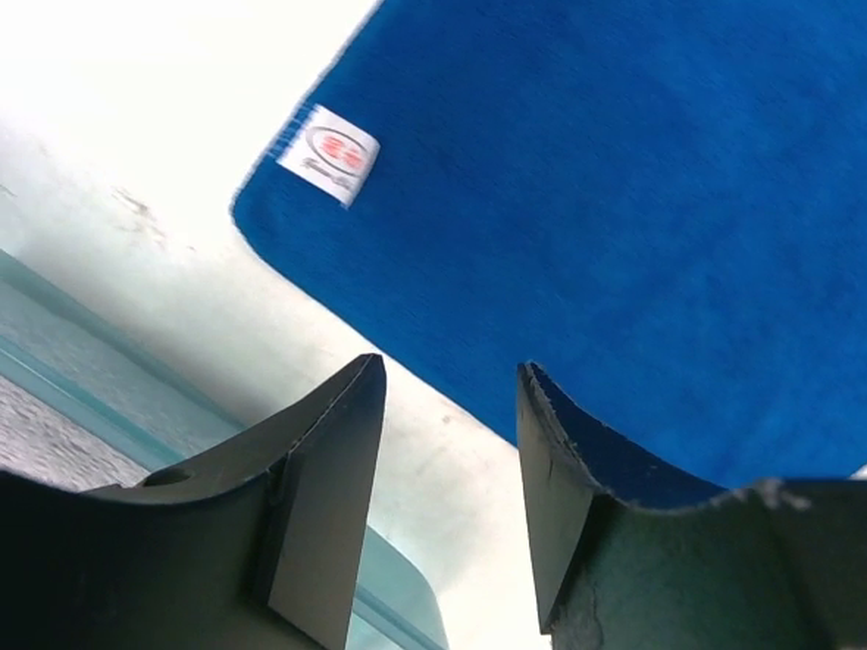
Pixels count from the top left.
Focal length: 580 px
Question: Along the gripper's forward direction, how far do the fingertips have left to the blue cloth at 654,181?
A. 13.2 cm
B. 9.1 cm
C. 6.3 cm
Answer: B

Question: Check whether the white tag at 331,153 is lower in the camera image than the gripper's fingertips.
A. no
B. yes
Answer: A

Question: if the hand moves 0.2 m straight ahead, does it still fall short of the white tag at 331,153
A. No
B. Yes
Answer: A

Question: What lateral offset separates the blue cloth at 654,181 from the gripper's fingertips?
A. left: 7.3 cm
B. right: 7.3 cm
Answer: B

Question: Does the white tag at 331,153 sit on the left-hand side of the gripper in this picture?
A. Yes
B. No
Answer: A

